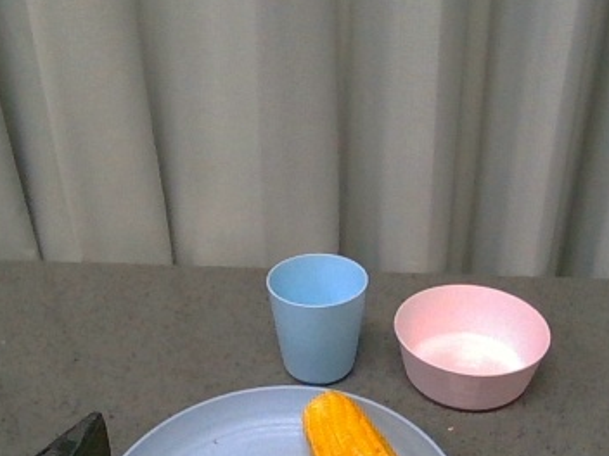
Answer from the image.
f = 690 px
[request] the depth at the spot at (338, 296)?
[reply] around 56.2 cm
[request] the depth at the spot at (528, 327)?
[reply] around 54.4 cm
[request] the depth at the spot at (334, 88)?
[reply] around 63.3 cm
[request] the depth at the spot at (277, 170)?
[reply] around 64.8 cm
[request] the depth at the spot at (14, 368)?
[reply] around 57.3 cm
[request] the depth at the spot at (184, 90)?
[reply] around 64.0 cm
